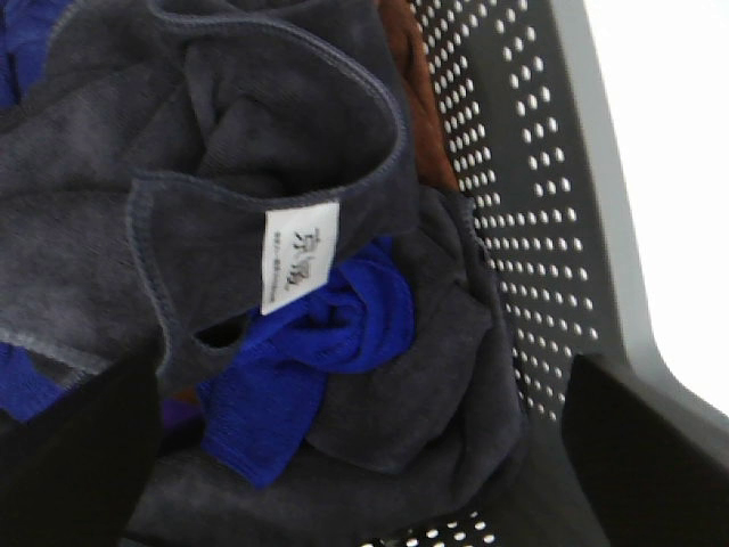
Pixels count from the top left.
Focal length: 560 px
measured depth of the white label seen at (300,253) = 18 centimeters
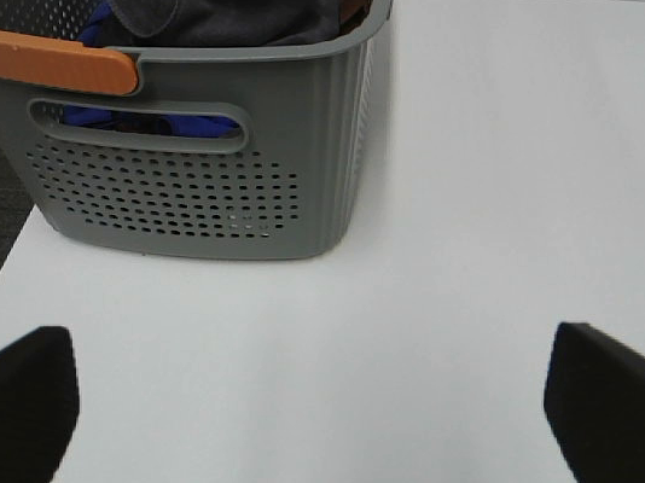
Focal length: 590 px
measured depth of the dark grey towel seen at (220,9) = 43 centimeters
